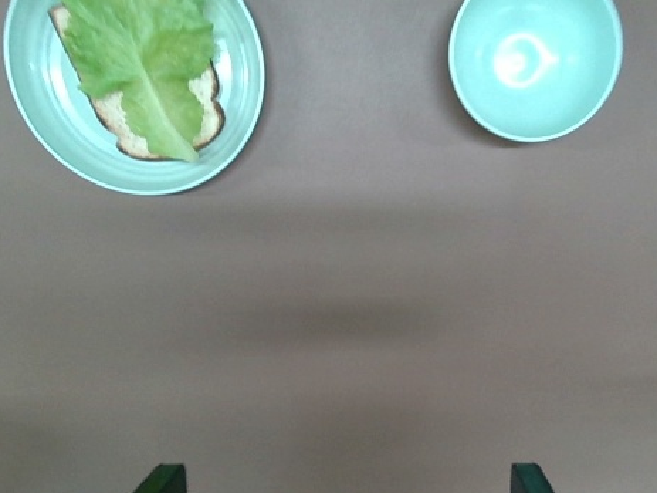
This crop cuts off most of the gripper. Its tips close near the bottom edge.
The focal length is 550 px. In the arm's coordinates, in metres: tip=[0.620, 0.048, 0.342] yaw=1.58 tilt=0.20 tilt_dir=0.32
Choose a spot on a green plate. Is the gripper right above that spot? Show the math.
Green plate: pixel (54, 105)
Spot straight below the gripper: (348, 229)
Error right in the picture ≈ -0.238 m
Error up in the picture ≈ 0.113 m
Picture right, in the arm's axes = (cos(yaw), sin(yaw)) = (cos(1.58), sin(1.58)) = (-0.009, 1.000)
Picture up, in the arm's axes = (-sin(yaw), cos(yaw)) = (-1.000, -0.009)
Move = error right × picture right + error up × picture up = -0.238 × (-0.009, 1.000) + 0.113 × (-1.000, -0.009) = (-0.111, -0.239) m
Goal = tip + move = (0.620, 0.048) + (-0.111, -0.239) = (0.509, -0.191) m
Distance to move = √((-0.111)² + (-0.239)²) = 0.264 m
Lined up (within 0.02 m)? 0.264 ≥ 0.02, so no
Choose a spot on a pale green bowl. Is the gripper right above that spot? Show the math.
Pale green bowl: pixel (537, 40)
Spot straight below the gripper: (348, 229)
Error right in the picture ≈ 0.163 m
Error up in the picture ≈ 0.159 m
Picture right, in the arm's axes = (cos(yaw), sin(yaw)) = (cos(1.58), sin(1.58)) = (-0.009, 1.000)
Picture up, in the arm's axes = (-sin(yaw), cos(yaw)) = (-1.000, -0.009)
Move = error right × picture right + error up × picture up = 0.163 × (-0.009, 1.000) + 0.159 × (-1.000, -0.009) = (-0.160, 0.162) m
Goal = tip + move = (0.620, 0.048) + (-0.160, 0.162) = (0.460, 0.210) m
Distance to move = √((-0.160)² + 0.162²) = 0.228 m
Lined up (within 0.02 m)? 0.228 ≥ 0.02, so no
